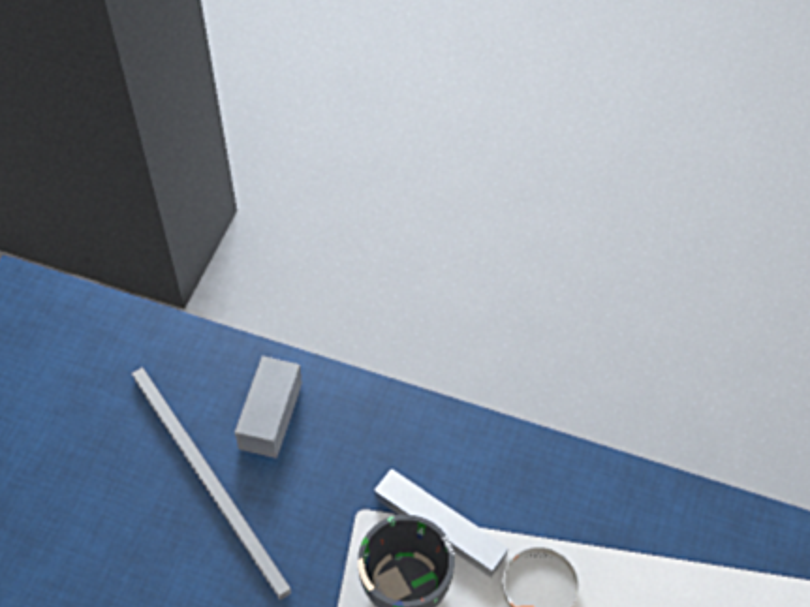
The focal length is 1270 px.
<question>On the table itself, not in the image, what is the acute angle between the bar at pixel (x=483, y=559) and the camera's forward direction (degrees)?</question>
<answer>Approx. 55 deg</answer>
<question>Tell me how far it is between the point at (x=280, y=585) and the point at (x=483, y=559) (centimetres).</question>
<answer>Approx. 17.9 cm</answer>
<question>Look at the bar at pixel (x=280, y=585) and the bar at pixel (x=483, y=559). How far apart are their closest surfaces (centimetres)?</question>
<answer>Approx. 11.1 cm</answer>
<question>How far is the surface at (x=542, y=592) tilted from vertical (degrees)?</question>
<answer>Approx. 90 deg</answer>
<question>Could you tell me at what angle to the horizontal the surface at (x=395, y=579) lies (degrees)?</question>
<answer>Approx. 0 deg</answer>
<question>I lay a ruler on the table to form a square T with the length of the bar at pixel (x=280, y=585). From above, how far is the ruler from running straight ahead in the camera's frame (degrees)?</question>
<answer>Approx. 55 deg</answer>
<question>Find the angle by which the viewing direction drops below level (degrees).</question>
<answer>Approx. 57 deg</answer>
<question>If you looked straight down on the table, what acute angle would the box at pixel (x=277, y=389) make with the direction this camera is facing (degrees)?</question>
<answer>Approx. 13 deg</answer>
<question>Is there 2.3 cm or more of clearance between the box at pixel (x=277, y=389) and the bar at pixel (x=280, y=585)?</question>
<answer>Yes</answer>
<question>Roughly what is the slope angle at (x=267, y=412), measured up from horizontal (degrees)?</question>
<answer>Approx. 0 deg</answer>
